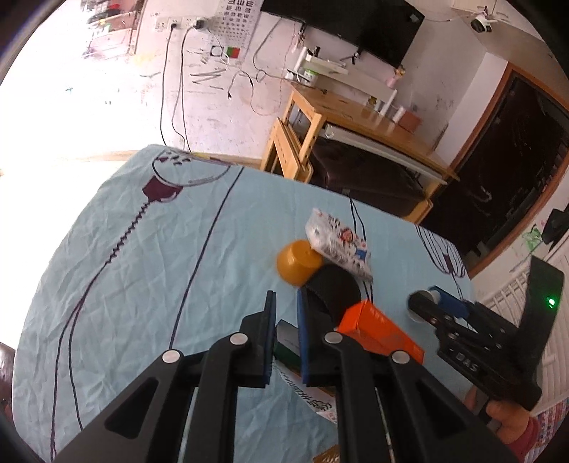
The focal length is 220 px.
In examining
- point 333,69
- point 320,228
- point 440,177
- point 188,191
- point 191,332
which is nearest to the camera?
point 191,332

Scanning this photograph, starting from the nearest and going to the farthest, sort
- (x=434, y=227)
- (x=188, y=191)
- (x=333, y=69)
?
1. (x=188, y=191)
2. (x=333, y=69)
3. (x=434, y=227)

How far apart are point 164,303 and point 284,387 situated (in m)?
0.105

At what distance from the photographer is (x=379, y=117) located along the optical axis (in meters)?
1.161

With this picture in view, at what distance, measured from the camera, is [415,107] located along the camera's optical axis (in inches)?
50.10

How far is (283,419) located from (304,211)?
20.8 centimetres

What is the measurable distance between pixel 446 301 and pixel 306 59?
52.37 inches

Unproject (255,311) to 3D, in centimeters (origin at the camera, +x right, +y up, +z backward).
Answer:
(-2.3, -5.2, -16.0)

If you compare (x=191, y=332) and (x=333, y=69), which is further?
(x=333, y=69)

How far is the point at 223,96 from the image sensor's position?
1093mm

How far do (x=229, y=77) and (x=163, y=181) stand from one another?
123.3 centimetres

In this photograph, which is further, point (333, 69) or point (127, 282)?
point (333, 69)

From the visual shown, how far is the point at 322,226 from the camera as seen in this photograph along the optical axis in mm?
185

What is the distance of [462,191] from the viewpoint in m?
1.515

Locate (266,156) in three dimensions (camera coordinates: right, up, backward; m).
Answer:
(-0.129, 0.597, -1.428)

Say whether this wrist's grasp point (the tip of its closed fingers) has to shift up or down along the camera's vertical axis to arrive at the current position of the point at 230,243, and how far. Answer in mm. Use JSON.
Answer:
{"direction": "up", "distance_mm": 34}

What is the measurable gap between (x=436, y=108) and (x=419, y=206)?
3.237 feet

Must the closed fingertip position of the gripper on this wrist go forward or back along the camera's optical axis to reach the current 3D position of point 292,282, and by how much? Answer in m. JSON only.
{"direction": "forward", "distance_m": 0.054}

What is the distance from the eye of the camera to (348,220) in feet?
0.871

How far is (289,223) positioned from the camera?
230 millimetres

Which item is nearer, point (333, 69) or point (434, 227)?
point (333, 69)

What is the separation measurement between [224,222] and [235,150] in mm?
1414

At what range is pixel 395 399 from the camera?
1.86 inches

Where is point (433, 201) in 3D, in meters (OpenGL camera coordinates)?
(1.427, 0.393, -1.729)

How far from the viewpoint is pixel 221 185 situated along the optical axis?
0.232 metres

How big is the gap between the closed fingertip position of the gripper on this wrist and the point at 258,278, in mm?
54

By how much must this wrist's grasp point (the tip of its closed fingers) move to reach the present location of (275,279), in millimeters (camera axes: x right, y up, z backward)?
(-9, 4, -53)
